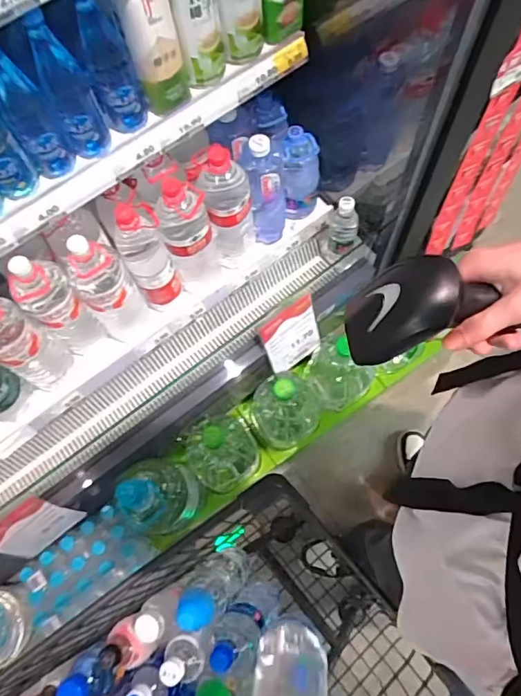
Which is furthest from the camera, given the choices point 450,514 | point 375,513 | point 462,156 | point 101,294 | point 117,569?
point 375,513

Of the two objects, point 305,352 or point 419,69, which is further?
point 305,352

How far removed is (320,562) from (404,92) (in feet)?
3.162

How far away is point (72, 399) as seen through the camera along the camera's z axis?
106.6 cm

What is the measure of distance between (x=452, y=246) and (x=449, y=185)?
31.6 centimetres

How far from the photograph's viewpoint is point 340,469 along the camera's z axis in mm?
1347

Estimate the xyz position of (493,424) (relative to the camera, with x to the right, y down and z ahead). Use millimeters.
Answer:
(221, 72, 470)

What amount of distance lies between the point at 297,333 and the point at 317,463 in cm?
39.5

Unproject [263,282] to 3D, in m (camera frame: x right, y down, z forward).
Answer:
(0.007, -0.155, 1.177)

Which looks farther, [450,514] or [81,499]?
[81,499]

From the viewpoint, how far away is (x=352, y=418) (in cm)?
134.5

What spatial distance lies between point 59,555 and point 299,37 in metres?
1.188

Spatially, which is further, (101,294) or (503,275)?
(101,294)

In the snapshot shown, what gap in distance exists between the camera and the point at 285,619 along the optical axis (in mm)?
843

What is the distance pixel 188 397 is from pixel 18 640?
2.022 feet

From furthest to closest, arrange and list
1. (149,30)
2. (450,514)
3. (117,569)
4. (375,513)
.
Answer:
(375,513), (117,569), (149,30), (450,514)

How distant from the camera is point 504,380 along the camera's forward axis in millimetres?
498

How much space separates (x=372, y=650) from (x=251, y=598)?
21.5 cm

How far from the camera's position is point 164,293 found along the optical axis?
103.3cm

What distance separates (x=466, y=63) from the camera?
72.8 cm

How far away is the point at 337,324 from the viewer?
1416mm

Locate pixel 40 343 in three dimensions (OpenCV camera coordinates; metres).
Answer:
(-0.405, -0.008, 0.914)

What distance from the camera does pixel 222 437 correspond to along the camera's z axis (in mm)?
1075
